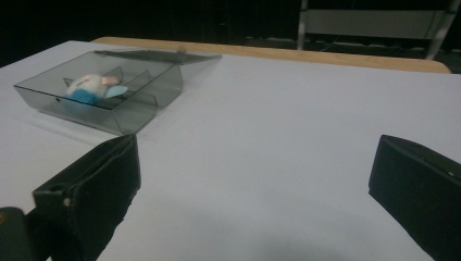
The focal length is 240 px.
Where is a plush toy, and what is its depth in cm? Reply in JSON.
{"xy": [94, 88], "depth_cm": 28.2}
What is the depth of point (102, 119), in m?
0.26
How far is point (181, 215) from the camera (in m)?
0.19
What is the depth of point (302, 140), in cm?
24.9
